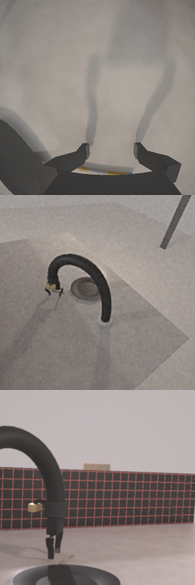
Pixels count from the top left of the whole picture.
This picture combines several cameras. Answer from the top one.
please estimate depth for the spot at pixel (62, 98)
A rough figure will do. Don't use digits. fifteen centimetres
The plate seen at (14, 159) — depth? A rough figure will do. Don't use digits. sixteen centimetres
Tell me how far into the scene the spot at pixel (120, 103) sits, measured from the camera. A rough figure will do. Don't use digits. fourteen centimetres
